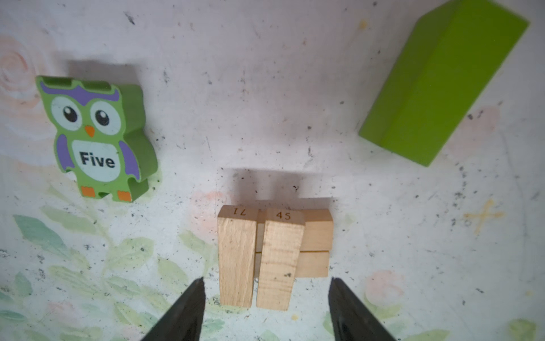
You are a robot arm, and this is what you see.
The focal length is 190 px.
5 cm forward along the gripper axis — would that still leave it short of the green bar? nope
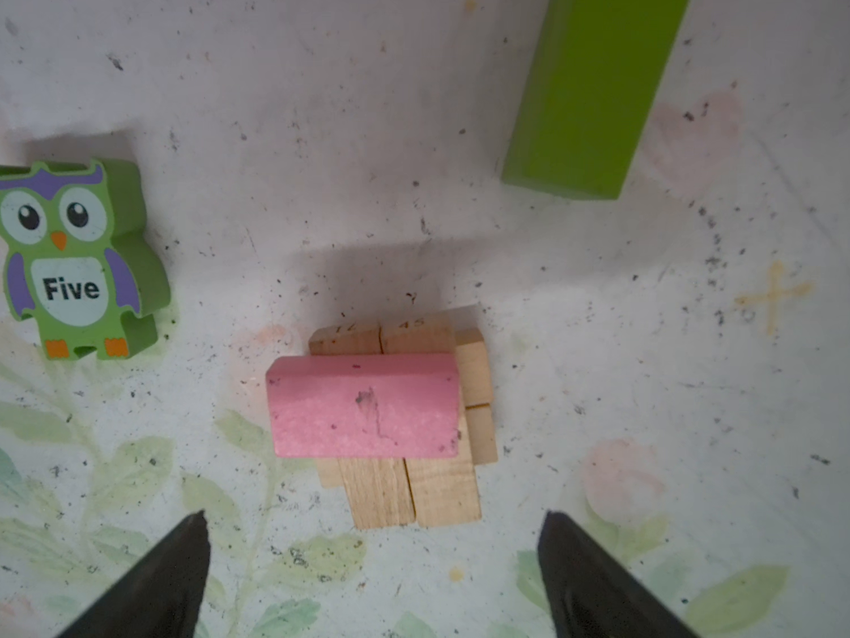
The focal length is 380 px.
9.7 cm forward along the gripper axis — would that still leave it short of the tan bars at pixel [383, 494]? nope
